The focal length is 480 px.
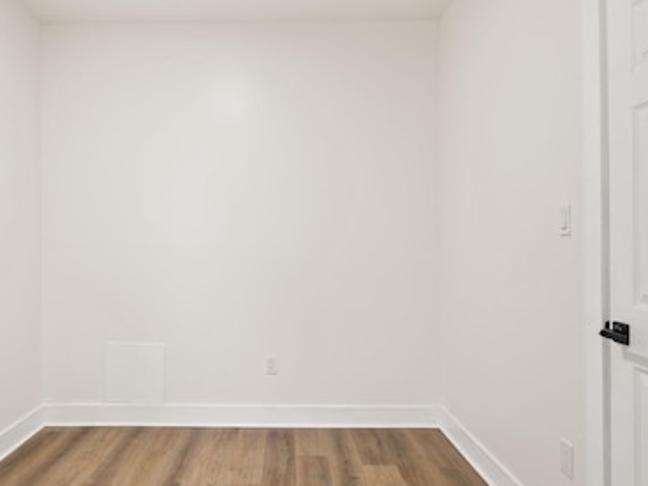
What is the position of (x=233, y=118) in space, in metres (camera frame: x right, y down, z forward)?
(-0.62, -0.83, 3.18)

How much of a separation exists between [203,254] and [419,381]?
1.69 metres

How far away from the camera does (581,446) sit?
1792 mm

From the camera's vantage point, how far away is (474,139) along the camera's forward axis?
9.08 ft

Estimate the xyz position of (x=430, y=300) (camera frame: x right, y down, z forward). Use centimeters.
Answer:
(70, 39, 330)

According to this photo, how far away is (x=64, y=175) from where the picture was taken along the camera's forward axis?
10.1 feet

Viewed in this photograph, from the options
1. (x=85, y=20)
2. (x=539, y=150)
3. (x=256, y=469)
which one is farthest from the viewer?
(x=85, y=20)

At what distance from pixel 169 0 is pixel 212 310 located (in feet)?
6.48

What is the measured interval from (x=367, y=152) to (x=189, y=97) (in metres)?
1.25

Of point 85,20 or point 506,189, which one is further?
point 85,20

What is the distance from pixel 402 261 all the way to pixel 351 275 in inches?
14.0

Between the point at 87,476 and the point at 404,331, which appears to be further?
the point at 404,331

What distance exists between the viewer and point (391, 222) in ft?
10.7

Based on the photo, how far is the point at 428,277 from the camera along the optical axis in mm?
3297

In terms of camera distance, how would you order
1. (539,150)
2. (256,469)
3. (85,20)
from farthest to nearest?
(85,20) > (256,469) > (539,150)

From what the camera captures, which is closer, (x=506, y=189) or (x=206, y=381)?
(x=506, y=189)

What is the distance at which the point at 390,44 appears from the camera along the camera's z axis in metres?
3.29

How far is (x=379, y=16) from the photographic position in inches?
127

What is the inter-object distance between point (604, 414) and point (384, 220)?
183cm

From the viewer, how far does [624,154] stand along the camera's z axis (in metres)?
1.59

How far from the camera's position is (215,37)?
3.17 m

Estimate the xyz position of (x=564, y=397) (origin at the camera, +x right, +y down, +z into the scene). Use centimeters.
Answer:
(89, 58, 190)

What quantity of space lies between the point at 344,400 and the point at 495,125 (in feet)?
6.37
